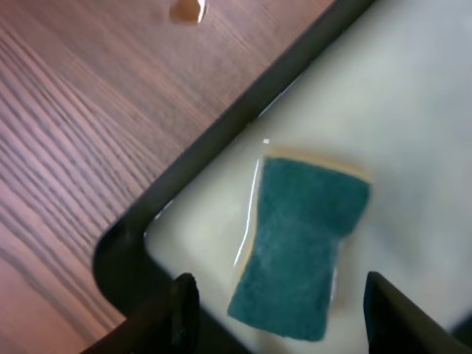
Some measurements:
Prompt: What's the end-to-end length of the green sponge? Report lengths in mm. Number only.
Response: 95

